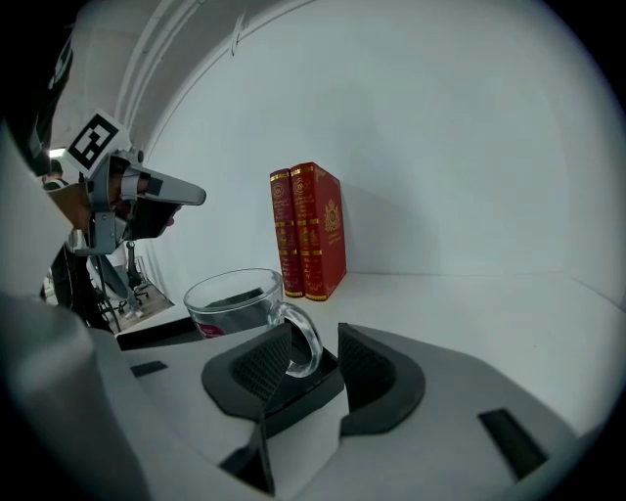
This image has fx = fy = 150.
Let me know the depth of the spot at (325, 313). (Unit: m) Around 0.264 meters.
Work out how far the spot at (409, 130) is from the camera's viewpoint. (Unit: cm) About 27.6 centimeters from the camera.
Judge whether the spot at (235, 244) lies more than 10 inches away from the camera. Yes
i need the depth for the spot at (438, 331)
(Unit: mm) The spot at (438, 331) sits about 167 millimeters away.
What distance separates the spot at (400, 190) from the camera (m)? The camera is 0.331 meters from the spot at (400, 190).
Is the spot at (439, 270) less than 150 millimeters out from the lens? No
